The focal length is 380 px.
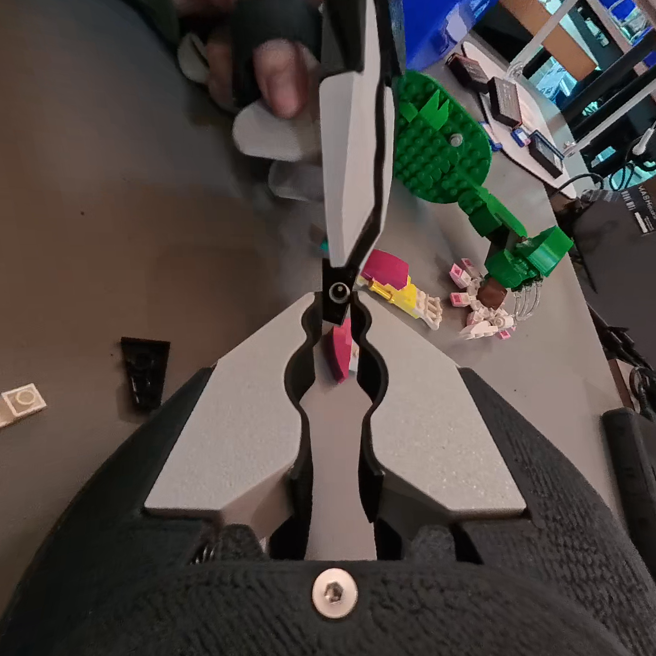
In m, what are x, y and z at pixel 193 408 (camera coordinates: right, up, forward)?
(-0.029, -0.018, 0.085)

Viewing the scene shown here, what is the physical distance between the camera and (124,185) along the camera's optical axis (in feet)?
0.526

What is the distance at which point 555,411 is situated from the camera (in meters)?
0.260

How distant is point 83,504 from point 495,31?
2.610ft

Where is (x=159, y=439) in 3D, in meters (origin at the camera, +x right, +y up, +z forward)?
(-0.034, -0.023, 0.078)

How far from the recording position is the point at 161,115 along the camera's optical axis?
0.612 ft

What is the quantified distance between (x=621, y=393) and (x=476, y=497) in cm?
35.4

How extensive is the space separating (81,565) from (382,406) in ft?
0.192

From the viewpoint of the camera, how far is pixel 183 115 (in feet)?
0.635

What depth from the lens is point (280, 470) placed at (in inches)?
2.77

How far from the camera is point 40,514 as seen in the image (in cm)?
10.5

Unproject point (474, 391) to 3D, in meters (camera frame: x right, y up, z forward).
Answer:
(0.034, -0.015, 0.087)

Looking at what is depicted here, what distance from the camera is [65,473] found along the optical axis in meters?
0.112

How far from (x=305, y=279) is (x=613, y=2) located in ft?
10.249

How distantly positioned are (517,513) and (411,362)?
0.042 meters

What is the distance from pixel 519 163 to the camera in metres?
0.425

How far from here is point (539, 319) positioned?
304 mm
